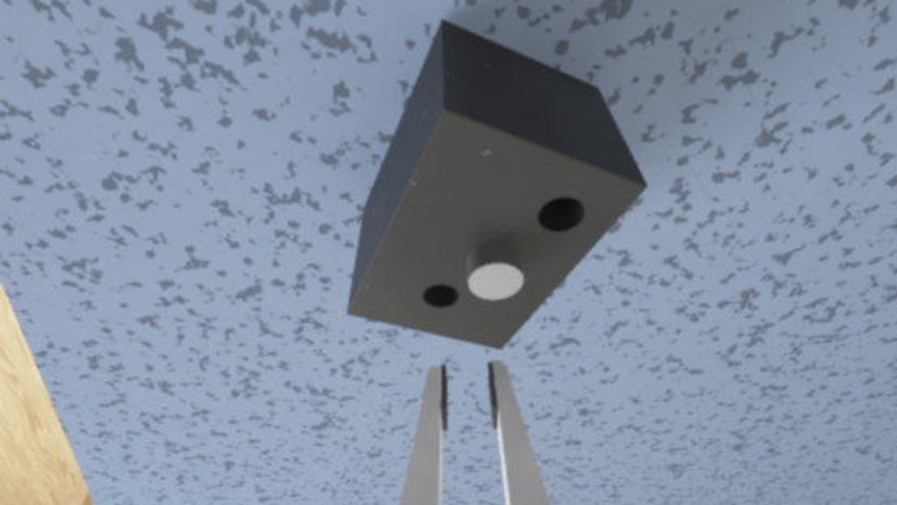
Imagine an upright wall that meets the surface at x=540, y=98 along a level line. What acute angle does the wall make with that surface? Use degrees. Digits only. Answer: 0
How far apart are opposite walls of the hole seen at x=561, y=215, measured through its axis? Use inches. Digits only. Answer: 0.6
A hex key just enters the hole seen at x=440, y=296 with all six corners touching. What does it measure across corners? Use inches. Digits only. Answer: 0.5
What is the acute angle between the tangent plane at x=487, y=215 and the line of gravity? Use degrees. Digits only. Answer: 90
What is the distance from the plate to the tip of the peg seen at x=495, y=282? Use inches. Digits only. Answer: 0.4
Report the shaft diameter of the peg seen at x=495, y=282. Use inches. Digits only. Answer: 0.7
